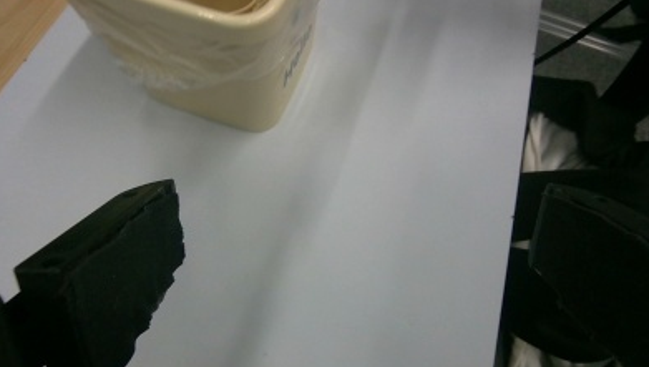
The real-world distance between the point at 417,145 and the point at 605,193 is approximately 162 mm.
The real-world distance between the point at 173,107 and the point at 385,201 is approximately 225 mm.
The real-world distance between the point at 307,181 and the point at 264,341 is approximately 140 mm.
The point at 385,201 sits 333 mm from the camera.
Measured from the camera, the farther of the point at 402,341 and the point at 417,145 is the point at 417,145.
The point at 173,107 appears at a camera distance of 350 mm.
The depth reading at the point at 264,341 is 286 mm.
